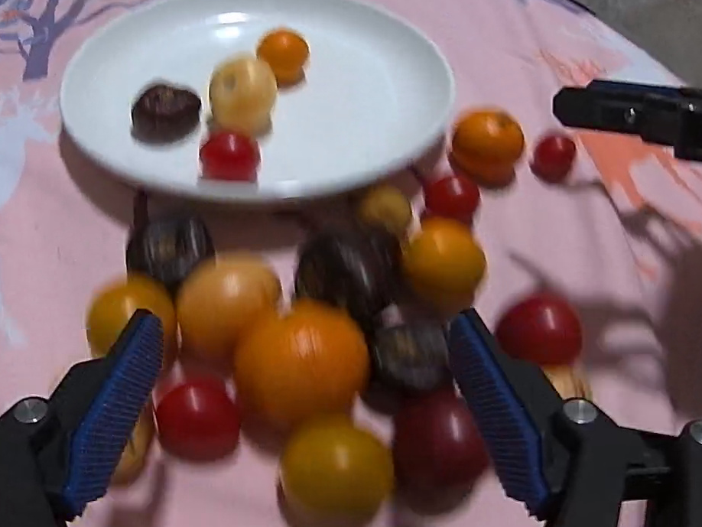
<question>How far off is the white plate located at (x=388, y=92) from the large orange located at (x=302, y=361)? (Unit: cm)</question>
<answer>Estimated: 23 cm.</answer>
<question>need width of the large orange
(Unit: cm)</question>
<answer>About 5 cm.</answer>
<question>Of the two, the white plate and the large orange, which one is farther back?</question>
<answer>The white plate is the farther one.</answer>
